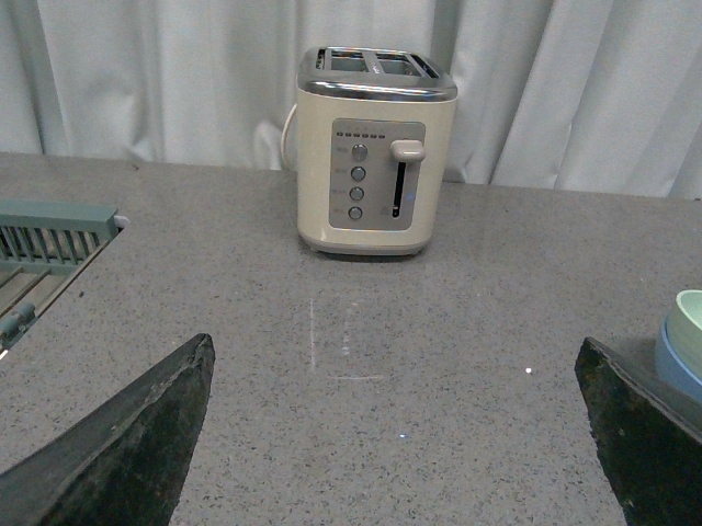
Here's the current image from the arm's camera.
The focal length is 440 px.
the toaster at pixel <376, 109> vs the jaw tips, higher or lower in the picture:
higher
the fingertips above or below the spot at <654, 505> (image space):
above
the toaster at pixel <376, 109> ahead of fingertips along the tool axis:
33 centimetres
